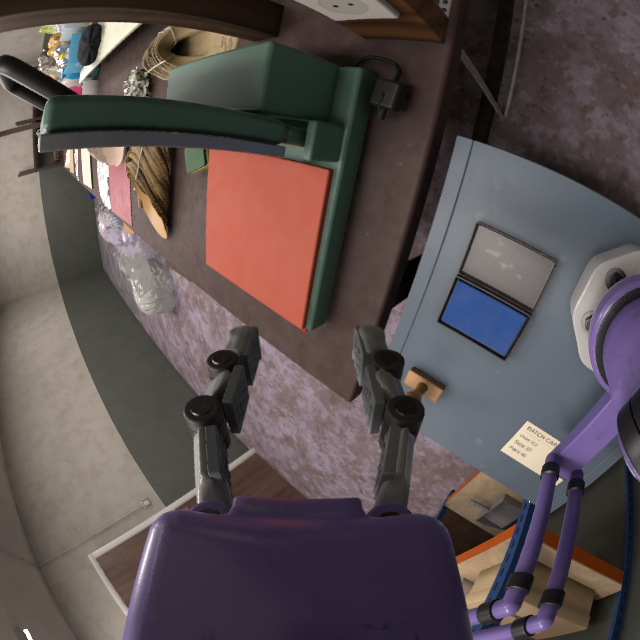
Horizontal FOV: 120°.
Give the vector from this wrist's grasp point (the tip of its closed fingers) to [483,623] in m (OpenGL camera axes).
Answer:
(0.141, -0.234, -0.007)

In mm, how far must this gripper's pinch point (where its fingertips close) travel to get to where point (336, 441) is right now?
1959

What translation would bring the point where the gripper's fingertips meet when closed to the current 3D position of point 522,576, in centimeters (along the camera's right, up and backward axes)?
(16.9, -19.1, -1.7)

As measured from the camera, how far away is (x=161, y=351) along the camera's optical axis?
3941mm

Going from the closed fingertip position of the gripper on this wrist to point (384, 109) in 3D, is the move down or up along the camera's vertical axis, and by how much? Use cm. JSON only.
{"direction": "up", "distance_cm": 27.0}

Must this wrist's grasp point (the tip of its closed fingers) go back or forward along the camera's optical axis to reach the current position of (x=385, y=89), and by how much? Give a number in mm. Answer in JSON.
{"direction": "forward", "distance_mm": 156}

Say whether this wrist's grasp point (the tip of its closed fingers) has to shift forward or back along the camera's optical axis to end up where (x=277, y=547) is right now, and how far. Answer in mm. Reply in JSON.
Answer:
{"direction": "back", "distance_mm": 85}

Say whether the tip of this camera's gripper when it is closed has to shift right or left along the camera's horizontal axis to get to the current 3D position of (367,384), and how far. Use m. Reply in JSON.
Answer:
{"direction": "right", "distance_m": 0.023}

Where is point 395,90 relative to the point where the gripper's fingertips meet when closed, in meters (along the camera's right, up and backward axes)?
(0.094, 0.283, -0.150)

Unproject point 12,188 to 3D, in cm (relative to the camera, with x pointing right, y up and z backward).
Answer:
(-543.5, 232.4, -308.0)

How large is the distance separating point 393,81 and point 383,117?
4.9cm

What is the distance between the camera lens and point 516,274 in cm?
30.9

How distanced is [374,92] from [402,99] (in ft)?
0.114

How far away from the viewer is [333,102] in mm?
327

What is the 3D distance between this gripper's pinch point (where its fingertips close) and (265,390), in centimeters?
224.8

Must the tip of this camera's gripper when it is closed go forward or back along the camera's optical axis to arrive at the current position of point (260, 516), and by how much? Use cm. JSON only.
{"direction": "back", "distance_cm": 7.7}

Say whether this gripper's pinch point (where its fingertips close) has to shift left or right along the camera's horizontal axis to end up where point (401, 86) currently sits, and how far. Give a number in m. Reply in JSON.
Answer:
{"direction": "right", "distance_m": 0.101}

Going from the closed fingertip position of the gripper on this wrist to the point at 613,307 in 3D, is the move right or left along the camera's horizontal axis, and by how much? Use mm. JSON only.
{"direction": "right", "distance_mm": 253}

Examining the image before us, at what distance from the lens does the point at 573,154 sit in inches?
24.32

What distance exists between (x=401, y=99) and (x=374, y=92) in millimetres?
34
